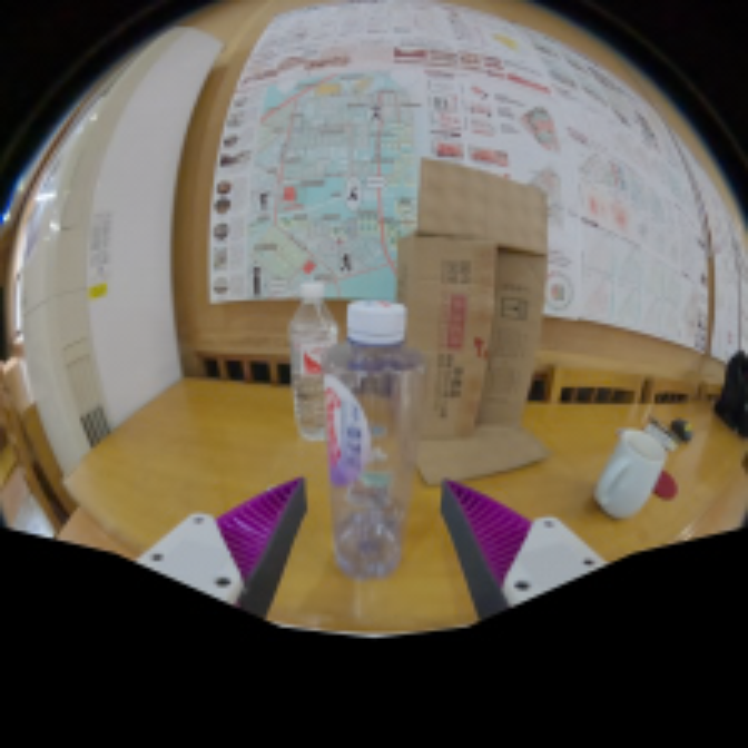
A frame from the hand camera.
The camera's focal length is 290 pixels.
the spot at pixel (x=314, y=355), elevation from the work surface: 0.14 meters
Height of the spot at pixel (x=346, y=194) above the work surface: 0.41 meters
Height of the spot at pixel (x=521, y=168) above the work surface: 0.52 meters
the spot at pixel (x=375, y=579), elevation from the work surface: 0.00 meters
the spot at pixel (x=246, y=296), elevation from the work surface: 0.19 meters
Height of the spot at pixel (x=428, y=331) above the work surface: 0.17 meters
